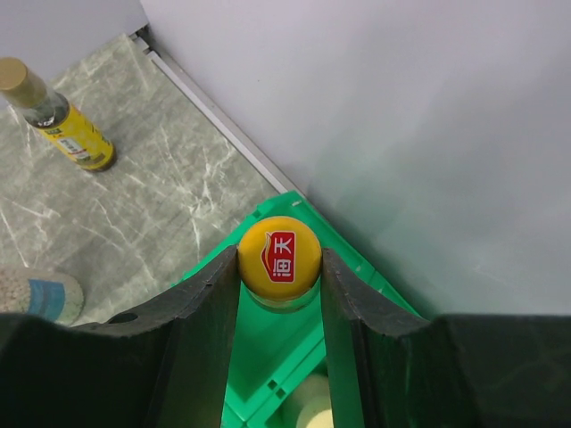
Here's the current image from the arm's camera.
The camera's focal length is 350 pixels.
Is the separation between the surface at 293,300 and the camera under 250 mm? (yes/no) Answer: Yes.
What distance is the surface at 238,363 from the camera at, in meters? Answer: 0.352 m.
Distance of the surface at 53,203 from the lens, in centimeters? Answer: 38.5 cm.
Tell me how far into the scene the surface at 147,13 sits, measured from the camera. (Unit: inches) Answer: 17.4 in.
